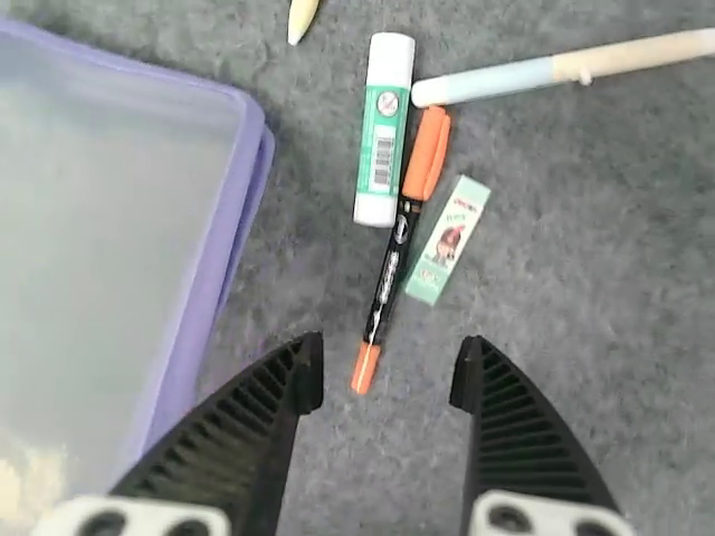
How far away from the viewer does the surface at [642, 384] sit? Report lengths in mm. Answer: 259 mm
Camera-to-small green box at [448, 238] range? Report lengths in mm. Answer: 232 mm
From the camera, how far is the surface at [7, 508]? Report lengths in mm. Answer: 272 mm
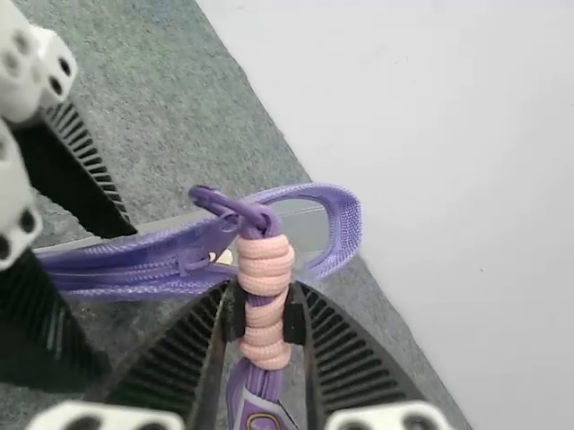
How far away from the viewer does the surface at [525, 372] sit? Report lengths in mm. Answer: 487 mm
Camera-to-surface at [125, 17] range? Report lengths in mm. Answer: 467 mm
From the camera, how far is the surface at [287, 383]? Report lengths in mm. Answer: 374 mm
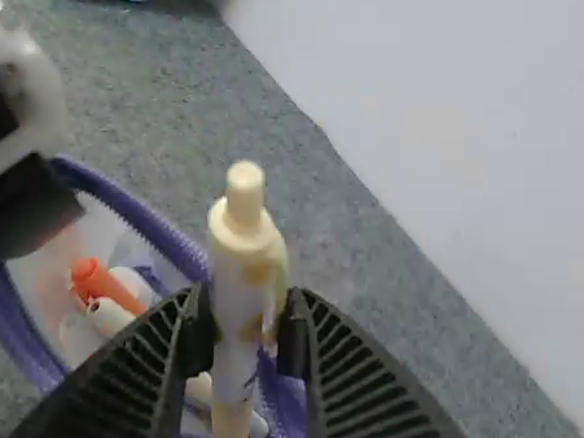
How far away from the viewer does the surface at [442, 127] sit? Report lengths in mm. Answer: 478 mm
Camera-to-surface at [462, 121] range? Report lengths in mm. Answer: 464 mm
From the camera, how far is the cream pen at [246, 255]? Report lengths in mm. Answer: 103 mm
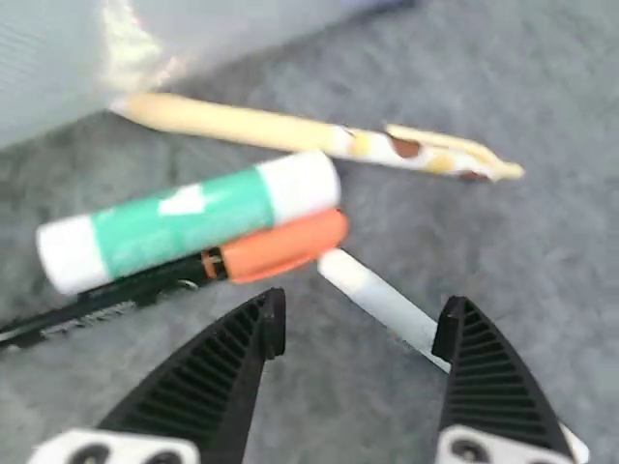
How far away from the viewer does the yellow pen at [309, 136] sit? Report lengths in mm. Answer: 149 mm
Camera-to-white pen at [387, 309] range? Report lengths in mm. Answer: 161 mm
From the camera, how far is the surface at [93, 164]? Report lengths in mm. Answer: 133 mm
